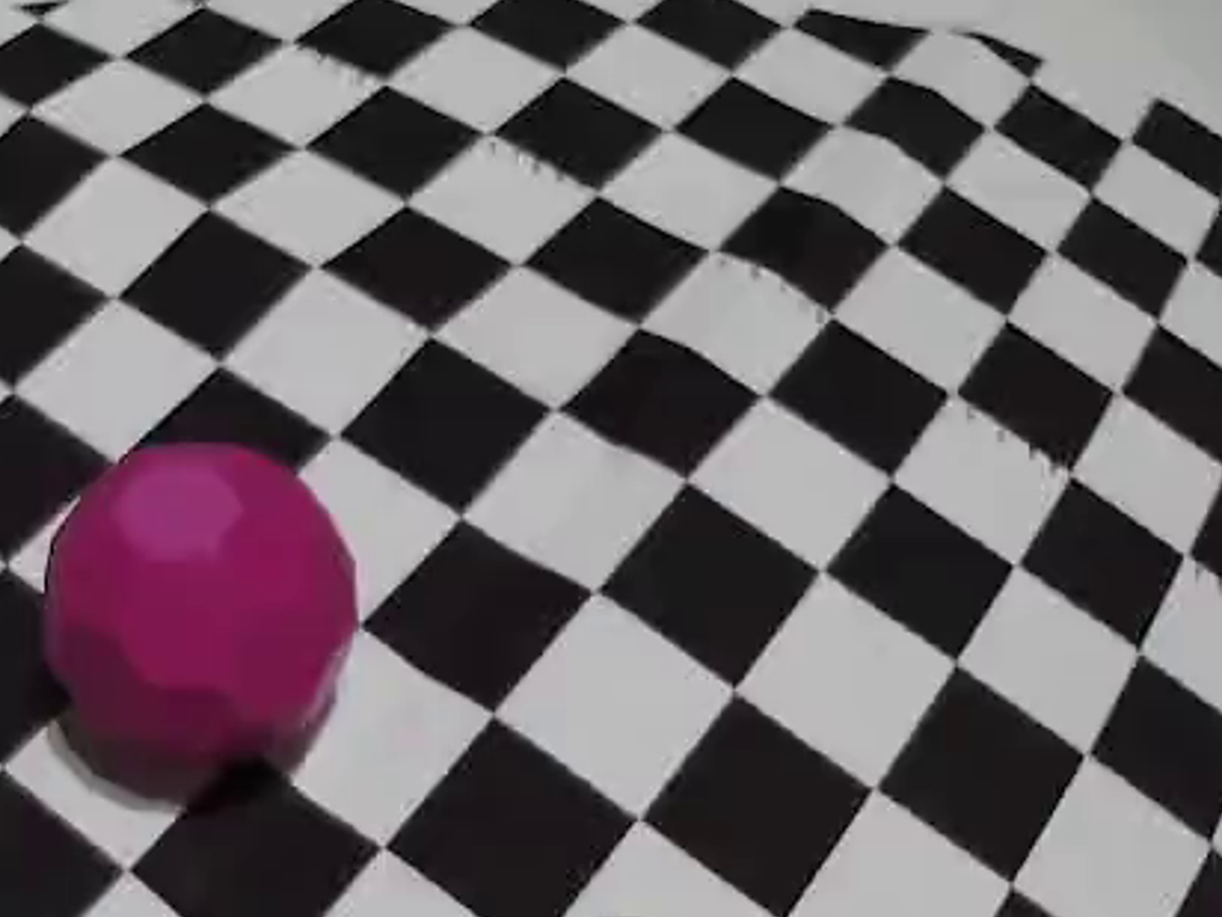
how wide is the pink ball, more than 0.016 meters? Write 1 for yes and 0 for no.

1

